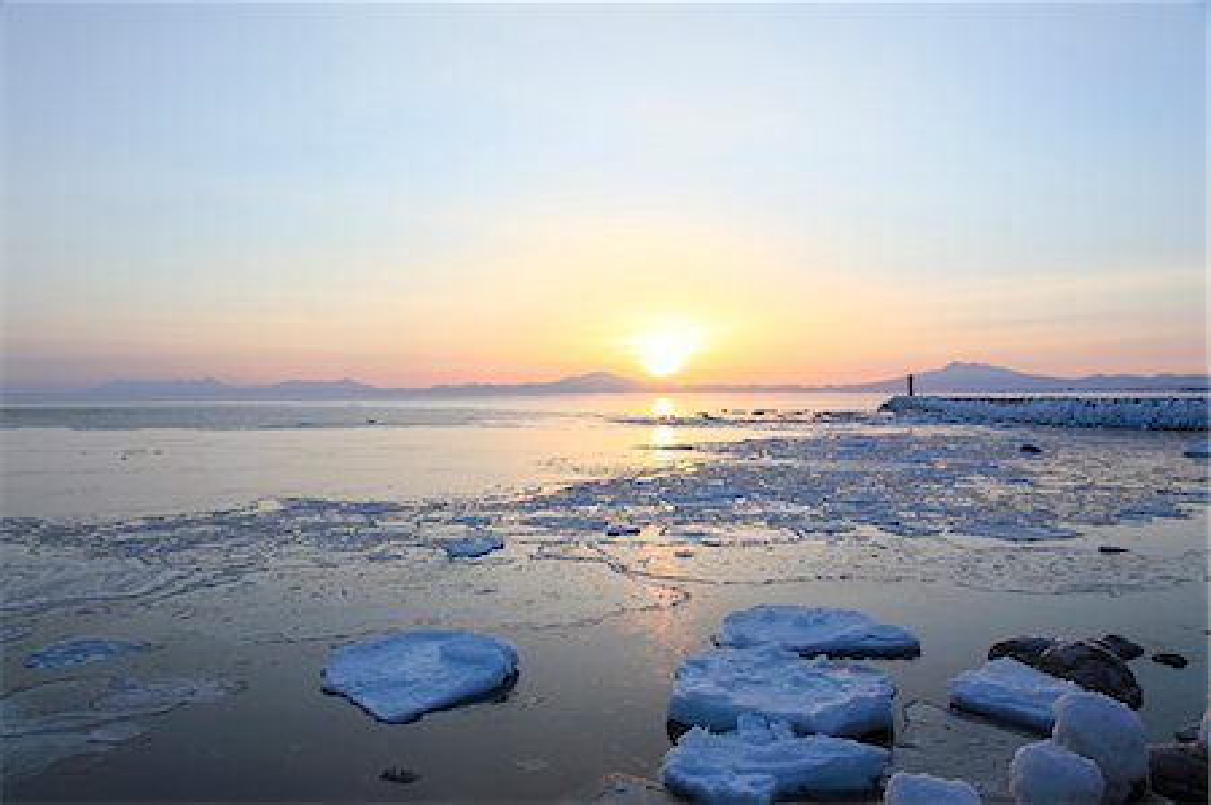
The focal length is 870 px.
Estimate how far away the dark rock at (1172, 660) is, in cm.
578.5
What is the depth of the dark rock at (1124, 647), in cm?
595.3
